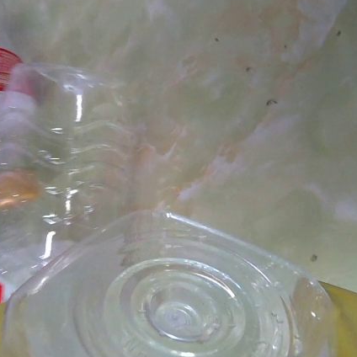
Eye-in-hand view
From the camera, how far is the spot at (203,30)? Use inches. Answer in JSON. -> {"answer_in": 6.4}
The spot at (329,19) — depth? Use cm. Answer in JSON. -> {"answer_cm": 13.4}
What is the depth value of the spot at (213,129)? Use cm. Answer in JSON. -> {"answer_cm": 16.4}
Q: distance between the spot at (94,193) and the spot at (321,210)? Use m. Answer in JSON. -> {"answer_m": 0.127}
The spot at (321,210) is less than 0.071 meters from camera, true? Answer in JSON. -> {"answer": false}
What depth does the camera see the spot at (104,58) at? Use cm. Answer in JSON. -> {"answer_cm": 19.5}
